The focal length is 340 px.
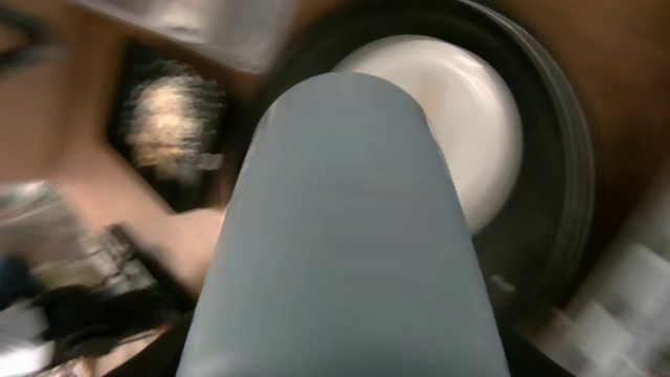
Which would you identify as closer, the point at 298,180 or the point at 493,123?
the point at 298,180

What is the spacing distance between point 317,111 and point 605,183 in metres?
0.25

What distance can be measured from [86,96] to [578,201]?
0.80m

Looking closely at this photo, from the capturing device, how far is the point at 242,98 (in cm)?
43.2

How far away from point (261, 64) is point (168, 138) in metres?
0.20

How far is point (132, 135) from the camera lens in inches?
21.60

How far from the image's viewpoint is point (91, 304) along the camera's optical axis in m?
0.42

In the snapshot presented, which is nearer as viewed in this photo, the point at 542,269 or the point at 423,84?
the point at 542,269

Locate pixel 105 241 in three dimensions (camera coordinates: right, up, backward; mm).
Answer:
(-403, -95, -598)

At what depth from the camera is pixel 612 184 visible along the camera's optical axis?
239 millimetres

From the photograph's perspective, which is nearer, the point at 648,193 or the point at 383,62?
the point at 648,193

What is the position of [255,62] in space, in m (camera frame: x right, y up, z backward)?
(-0.093, 0.153, -0.413)

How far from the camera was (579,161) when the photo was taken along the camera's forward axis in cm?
23.7

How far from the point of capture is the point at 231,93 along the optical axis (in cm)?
44.2

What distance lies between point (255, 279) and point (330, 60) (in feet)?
1.10

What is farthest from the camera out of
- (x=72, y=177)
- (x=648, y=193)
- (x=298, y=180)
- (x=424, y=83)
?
(x=72, y=177)

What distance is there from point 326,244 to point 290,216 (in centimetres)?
1.1

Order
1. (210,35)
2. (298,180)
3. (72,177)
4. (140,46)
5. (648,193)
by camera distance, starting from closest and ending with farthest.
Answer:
(298,180)
(648,193)
(210,35)
(140,46)
(72,177)

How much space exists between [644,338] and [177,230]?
20.41 inches

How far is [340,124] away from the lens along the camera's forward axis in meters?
0.08

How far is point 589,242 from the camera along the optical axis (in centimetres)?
24.5

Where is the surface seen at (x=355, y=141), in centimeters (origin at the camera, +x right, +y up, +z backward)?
(0.5, 1.0, -7.6)

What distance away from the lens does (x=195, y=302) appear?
494mm

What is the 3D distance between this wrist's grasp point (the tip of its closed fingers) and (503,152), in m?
0.22

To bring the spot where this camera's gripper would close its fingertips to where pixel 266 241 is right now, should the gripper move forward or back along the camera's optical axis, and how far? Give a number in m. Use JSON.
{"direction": "back", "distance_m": 0.028}

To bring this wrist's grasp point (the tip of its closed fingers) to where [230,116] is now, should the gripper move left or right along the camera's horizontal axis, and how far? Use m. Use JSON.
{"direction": "left", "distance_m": 0.131}

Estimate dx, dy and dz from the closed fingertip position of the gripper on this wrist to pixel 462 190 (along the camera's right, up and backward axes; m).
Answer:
(0.111, 0.033, -0.193)
